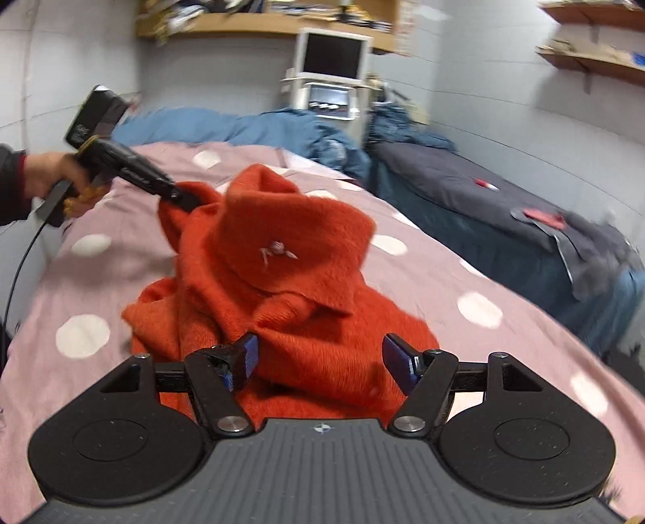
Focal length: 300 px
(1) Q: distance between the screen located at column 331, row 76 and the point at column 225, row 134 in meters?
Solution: 0.75 meters.
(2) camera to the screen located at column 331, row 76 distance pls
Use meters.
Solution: 1.27 meters.
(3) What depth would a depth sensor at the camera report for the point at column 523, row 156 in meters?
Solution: 1.46 meters.
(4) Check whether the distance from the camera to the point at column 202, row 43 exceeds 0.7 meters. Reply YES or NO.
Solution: YES.
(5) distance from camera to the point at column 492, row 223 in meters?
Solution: 0.89 meters.
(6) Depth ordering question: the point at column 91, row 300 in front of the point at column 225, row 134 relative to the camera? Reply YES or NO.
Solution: YES.
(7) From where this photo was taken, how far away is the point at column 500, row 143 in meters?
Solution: 1.64 meters.
